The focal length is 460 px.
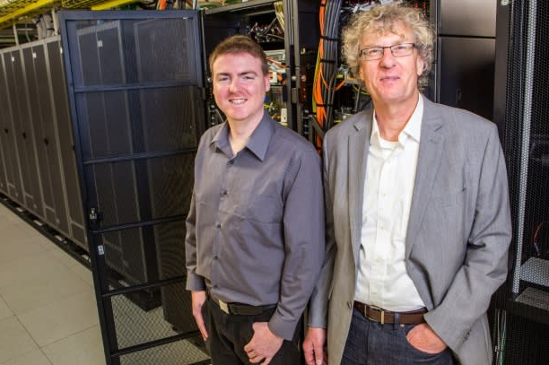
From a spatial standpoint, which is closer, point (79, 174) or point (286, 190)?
point (286, 190)

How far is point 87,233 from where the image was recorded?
2.51m

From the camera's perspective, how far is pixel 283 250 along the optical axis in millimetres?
1558

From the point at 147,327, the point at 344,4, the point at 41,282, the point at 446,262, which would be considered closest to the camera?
the point at 446,262

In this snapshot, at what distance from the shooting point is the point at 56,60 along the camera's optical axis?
409cm

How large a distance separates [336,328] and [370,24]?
34.4 inches

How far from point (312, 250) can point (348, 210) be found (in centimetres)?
21

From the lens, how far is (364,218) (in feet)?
4.29

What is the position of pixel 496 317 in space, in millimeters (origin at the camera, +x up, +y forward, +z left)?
(-424, 1471, -701)

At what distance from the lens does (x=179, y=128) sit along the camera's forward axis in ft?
8.49

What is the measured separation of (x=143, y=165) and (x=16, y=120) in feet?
12.8

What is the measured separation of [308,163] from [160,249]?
1.63m

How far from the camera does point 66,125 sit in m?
4.23

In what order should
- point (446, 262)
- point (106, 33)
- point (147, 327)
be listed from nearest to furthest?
point (446, 262), point (106, 33), point (147, 327)

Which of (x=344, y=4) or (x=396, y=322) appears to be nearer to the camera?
(x=396, y=322)

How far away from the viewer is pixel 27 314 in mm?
3566

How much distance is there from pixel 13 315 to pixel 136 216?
1.69 m

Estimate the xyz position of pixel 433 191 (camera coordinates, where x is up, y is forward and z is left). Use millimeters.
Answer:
(-23, 1203, -414)

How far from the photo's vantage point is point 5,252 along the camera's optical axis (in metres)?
4.90

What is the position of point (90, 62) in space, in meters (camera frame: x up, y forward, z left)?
(0.62, 2.37, 0.94)

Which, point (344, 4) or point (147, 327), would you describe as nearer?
point (344, 4)

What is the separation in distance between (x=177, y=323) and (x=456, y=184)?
2260 mm

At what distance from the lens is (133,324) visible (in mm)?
2740
